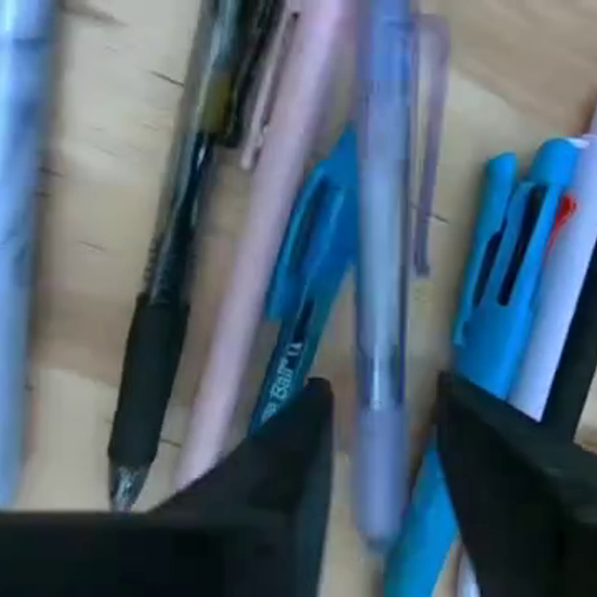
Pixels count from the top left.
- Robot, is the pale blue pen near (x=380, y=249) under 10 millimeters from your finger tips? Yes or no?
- No.
